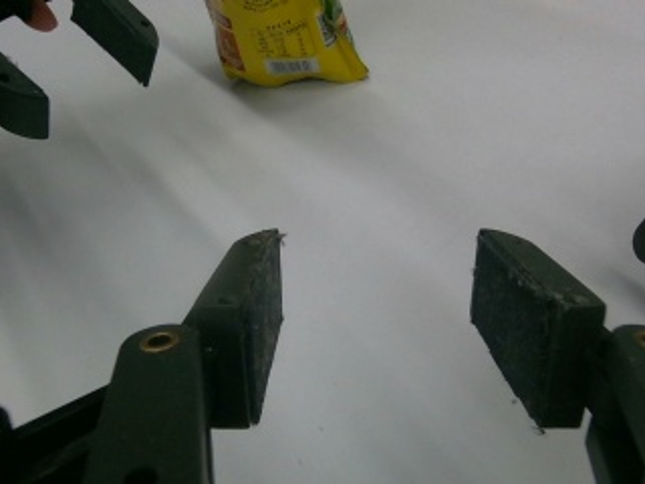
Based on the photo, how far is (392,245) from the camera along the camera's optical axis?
0.671ft

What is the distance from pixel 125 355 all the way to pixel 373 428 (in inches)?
4.59

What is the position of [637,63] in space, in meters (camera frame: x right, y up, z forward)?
(0.183, 0.104, 0.244)

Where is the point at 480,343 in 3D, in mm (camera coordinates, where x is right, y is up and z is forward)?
(62, -40, 169)

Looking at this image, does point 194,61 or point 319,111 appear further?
point 194,61

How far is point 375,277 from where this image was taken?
19.6 centimetres

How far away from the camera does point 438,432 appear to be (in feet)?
0.505

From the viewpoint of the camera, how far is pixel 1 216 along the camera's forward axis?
27.1cm

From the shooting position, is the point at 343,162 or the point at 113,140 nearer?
the point at 343,162

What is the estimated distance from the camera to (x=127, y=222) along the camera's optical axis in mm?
247

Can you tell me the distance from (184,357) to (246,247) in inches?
1.42

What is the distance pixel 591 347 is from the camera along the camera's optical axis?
2.80 inches

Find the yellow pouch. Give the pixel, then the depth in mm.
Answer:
(287, 39), 254 mm

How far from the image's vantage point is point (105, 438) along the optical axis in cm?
5.3

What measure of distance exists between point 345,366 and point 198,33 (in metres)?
0.308

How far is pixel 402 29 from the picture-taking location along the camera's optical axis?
31.0 cm

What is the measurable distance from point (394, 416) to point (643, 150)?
0.585 feet

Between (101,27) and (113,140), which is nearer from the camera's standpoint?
(101,27)
